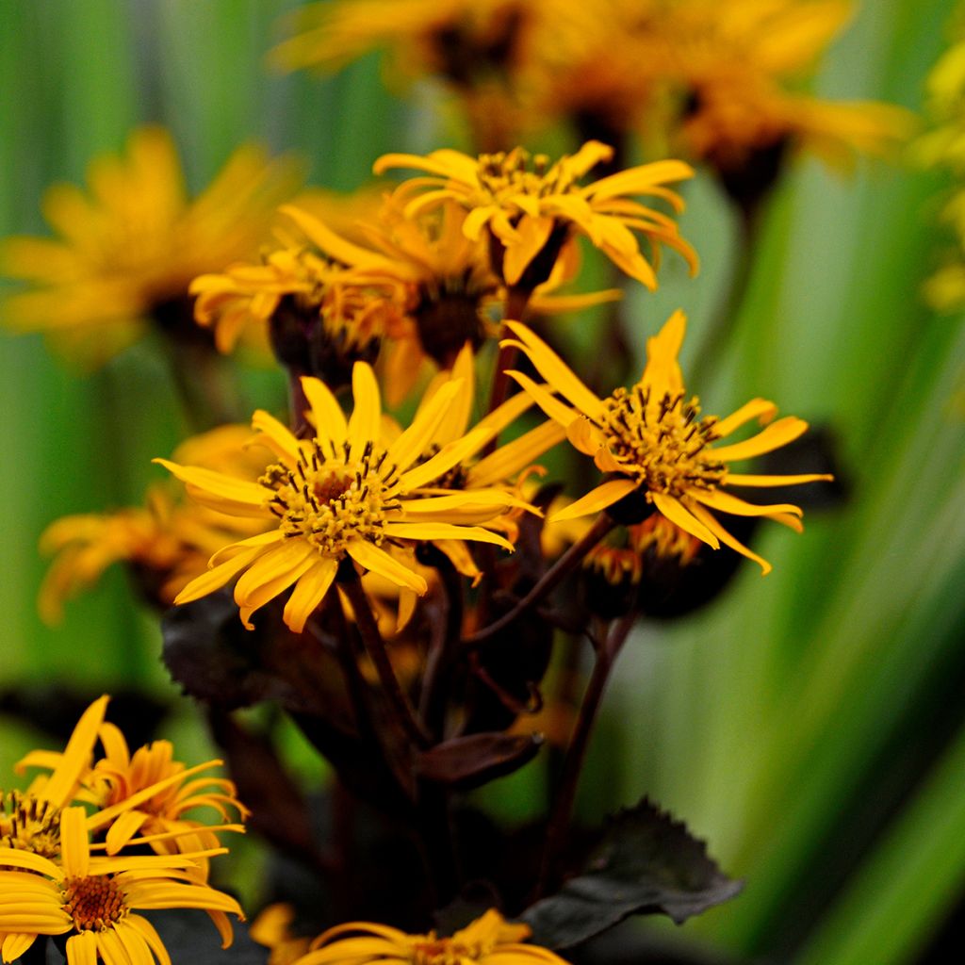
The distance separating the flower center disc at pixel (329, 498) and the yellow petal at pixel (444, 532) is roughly 1 inch.
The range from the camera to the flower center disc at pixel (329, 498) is 14 inches.
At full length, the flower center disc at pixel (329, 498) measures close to 1 inch.
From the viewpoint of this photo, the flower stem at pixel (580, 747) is 16 inches away.
